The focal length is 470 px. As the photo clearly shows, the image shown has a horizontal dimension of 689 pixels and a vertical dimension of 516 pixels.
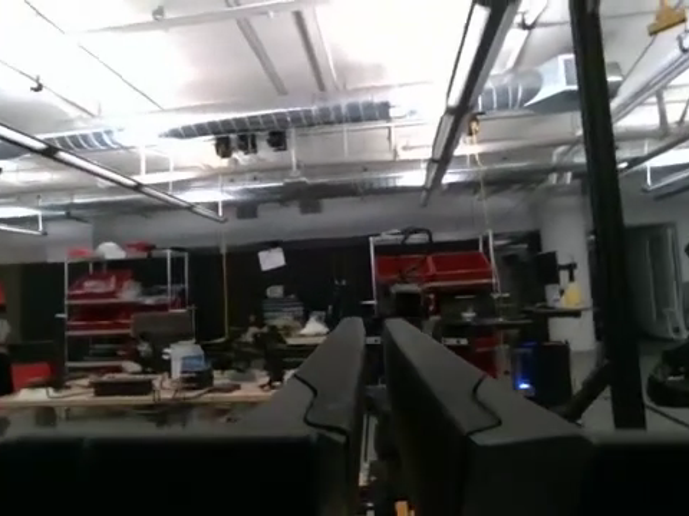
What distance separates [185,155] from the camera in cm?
480.2

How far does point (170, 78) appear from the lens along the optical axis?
370.5cm

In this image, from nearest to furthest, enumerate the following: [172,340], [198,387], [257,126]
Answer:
[198,387] < [172,340] < [257,126]

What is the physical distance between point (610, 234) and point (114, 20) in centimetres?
338.0

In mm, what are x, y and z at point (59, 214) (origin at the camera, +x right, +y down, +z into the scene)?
(-3256, -500, 5189)

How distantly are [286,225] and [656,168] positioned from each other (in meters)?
4.110

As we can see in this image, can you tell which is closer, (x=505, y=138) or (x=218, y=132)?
(x=218, y=132)

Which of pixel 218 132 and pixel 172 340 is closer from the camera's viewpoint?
pixel 172 340

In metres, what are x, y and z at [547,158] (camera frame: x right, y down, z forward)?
(2.123, -1.044, 4.905)

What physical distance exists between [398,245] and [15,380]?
134.35 inches

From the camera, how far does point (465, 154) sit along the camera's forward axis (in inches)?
196.59

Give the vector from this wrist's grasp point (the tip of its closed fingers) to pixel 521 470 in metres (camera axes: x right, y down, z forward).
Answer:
(0.010, 0.001, -0.064)

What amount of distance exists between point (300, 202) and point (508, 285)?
236.4 cm

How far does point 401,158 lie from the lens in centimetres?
493.6

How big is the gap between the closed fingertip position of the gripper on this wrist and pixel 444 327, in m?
0.612

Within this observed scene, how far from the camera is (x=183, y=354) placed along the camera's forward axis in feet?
8.137

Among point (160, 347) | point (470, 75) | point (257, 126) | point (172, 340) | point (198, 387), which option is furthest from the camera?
point (257, 126)

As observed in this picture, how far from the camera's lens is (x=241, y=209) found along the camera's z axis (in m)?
5.219

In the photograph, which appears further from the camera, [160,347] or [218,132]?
[218,132]

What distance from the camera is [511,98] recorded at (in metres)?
3.806

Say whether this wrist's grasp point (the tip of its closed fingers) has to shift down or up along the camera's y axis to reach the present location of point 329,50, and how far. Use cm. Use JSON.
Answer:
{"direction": "up", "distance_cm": 160.0}

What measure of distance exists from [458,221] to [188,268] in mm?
2969

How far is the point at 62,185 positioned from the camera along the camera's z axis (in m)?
5.003

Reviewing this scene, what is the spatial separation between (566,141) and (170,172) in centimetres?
413.1

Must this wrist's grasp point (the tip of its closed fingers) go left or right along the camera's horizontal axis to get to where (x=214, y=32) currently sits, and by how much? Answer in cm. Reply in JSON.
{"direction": "left", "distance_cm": 92.8}

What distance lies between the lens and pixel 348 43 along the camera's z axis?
347.9cm

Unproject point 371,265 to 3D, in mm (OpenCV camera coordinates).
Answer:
(276, 84, 4908)
